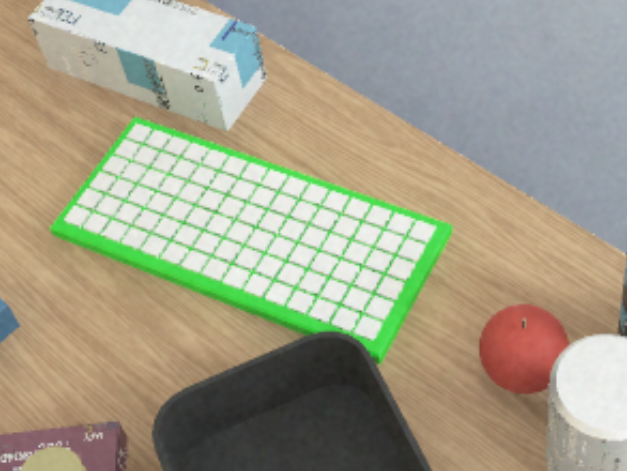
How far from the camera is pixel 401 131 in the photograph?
3.476ft

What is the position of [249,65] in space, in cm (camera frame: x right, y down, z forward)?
(-5.5, -14.6, 107.6)

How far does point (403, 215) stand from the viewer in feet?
3.25

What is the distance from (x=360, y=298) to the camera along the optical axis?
94.7cm

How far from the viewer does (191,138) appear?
41.96 inches

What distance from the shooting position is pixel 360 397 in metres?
0.92

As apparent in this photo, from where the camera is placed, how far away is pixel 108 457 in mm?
885

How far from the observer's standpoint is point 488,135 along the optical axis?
167.6cm

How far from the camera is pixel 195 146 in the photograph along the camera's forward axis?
41.56 inches

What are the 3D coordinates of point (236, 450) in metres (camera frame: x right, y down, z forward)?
(-0.055, 0.153, 0.903)

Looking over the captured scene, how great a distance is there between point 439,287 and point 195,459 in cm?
22.5

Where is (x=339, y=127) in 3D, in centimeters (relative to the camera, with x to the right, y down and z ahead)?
(2.2, -9.2, 107.1)

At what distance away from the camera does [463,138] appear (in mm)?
1728
